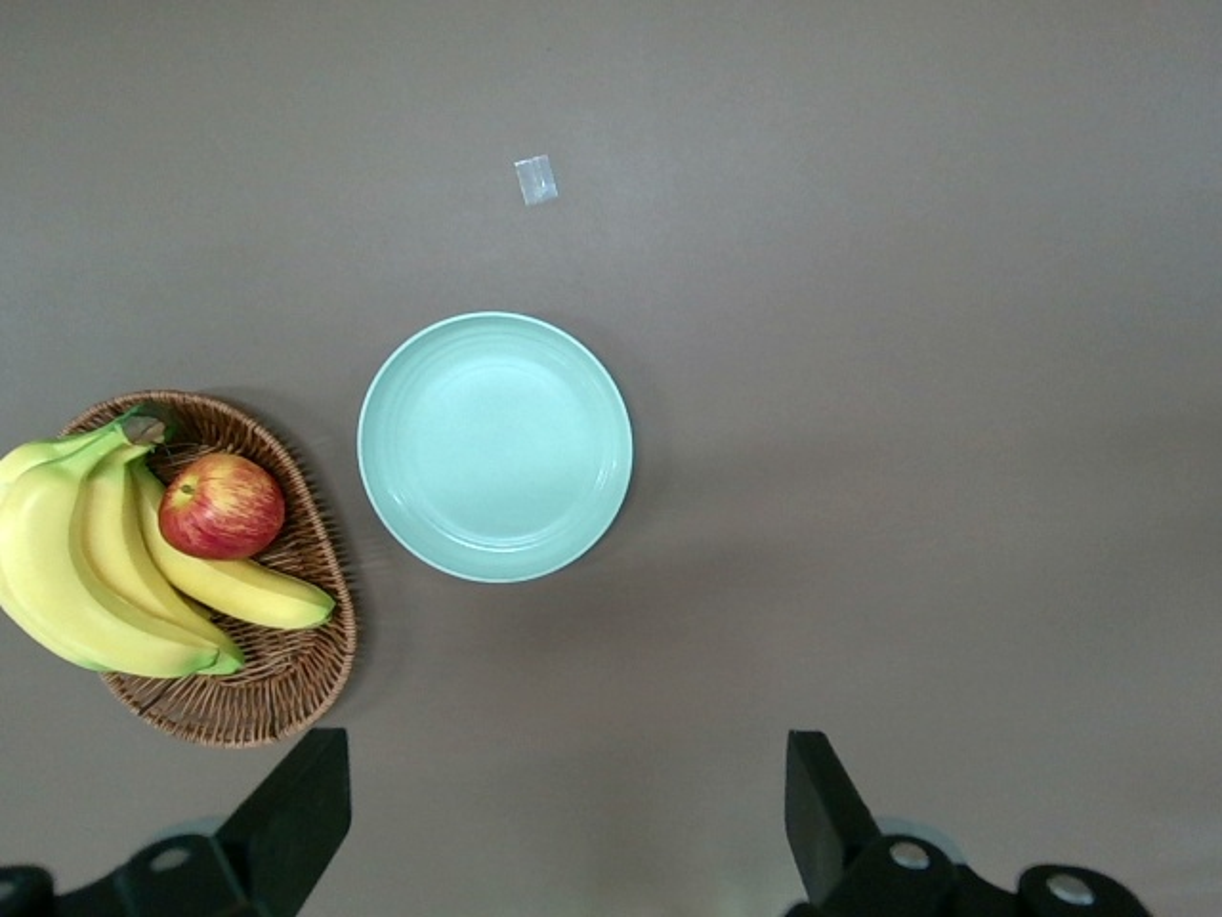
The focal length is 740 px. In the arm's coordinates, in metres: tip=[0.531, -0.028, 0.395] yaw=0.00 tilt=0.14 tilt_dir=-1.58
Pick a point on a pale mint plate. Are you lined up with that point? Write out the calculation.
Pale mint plate: pixel (493, 434)
Going straight down, the gripper lands at: (602, 434)
Offset right in the picture ~ -0.081 m
Offset up in the picture ~ 0.001 m
Picture right, in the arm's axes = (cos(yaw), sin(yaw)) = (cos(0.00), sin(0.00)) = (1.000, 0.000)
Picture up, in the arm's axes = (-sin(yaw), cos(yaw)) = (0.000, 1.000)
Move = offset right * picture right + offset up * picture up = -0.081 * (1.000, 0.000) + 0.001 * (0.000, 1.000) = (-0.081, 0.001) m
Goal = tip + move = (0.531, -0.028) + (-0.081, 0.001) = (0.450, -0.027) m
Distance to move = sqrt((-0.081)**2 + 0.001**2) = 0.081 m
Lined up (within 0.02 m)? 0.081 >= 0.02, so no
